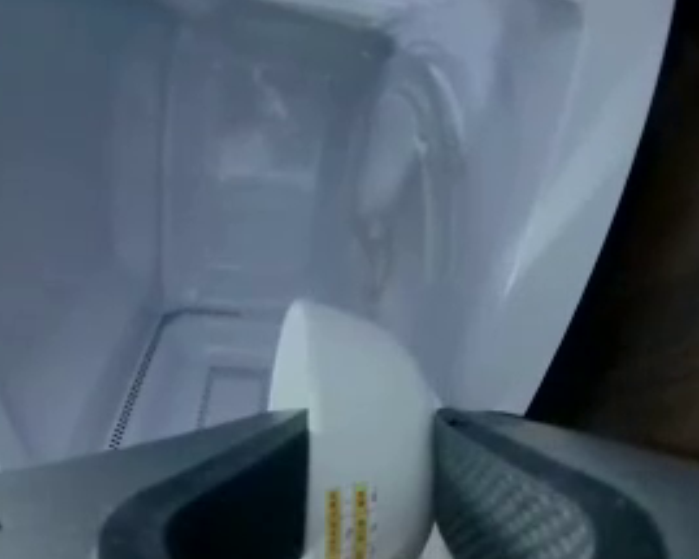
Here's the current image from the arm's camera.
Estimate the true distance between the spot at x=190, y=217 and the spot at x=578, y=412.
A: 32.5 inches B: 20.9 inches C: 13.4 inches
C
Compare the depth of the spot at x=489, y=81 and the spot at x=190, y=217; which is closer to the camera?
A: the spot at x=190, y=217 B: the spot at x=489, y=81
B
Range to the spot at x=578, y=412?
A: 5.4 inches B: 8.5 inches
A
